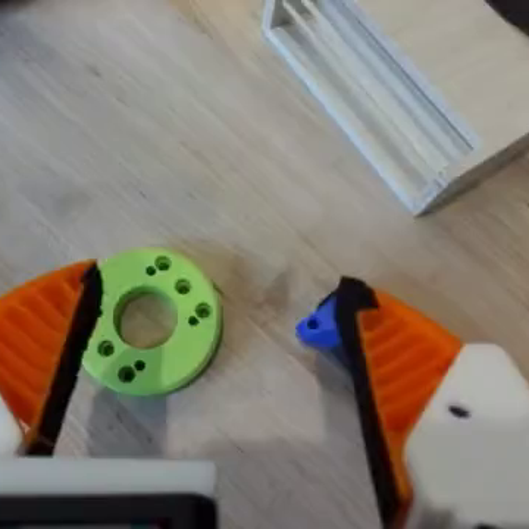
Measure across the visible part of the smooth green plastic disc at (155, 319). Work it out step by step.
True size ~ 8.6 cm
Edges: (143, 394), (168, 250)
Size in pixels = sqrt((168 - 143)**2 + (394 - 250)**2) = 146 px
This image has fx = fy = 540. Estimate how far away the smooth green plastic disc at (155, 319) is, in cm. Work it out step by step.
Distance from the camera = focal length * true size / size in pixels = 540 * 8.6 / 146 = 31.8 cm
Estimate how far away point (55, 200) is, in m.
0.358
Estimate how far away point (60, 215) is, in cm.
35.5
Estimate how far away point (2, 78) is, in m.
0.388
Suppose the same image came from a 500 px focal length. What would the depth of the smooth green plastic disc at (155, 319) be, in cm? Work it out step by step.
Distance from the camera = focal length * true size / size in pixels = 500 * 8.6 / 146 = 29.5 cm
